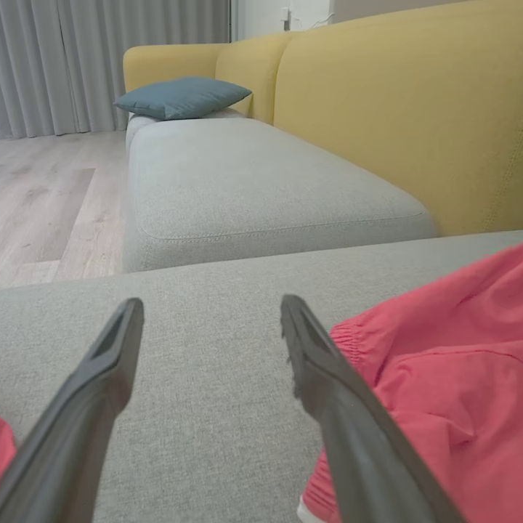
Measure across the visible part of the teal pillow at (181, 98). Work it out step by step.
Real size ≈ 64.8 cm
Edges: (115, 103), (251, 93)
Apparent size = sqrt((251 - 115)^2 + (103 - 93)^2) = 136 px
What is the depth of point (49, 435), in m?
0.062
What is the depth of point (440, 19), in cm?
66.6
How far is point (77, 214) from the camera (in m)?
1.548
